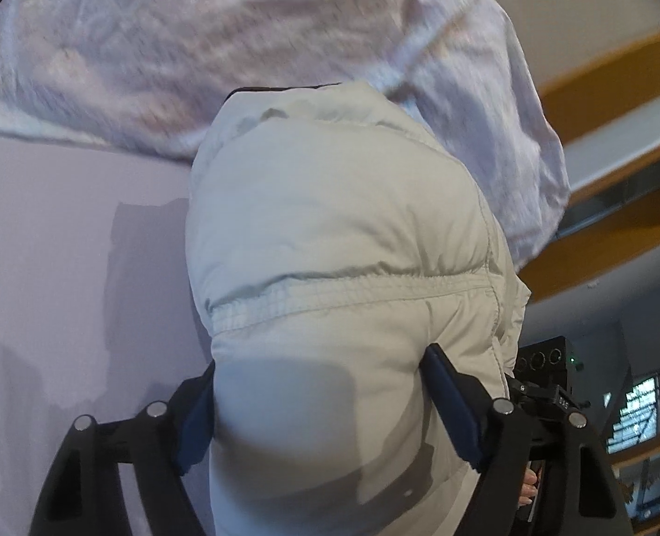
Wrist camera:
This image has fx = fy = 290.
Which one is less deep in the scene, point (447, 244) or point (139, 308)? point (447, 244)
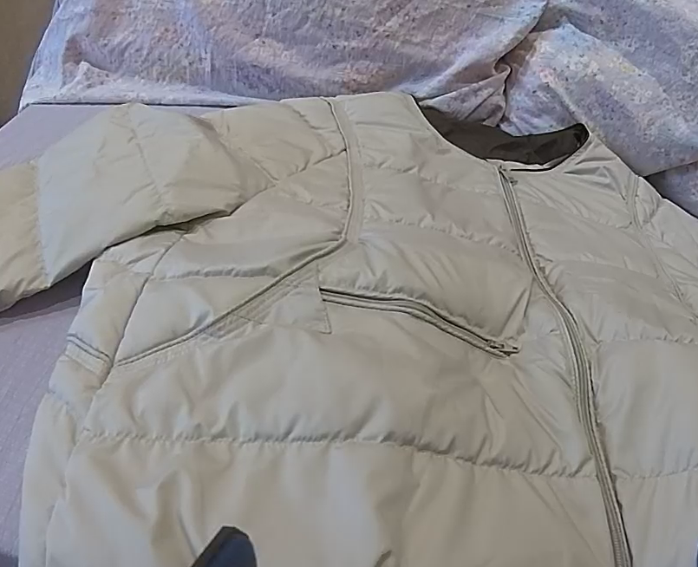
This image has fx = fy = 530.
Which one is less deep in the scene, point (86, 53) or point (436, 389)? point (436, 389)
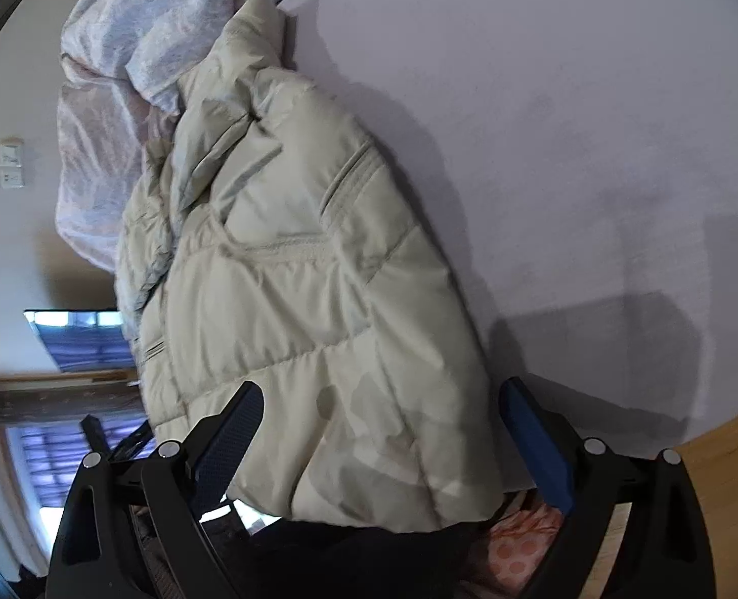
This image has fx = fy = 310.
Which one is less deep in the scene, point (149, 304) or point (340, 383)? point (340, 383)
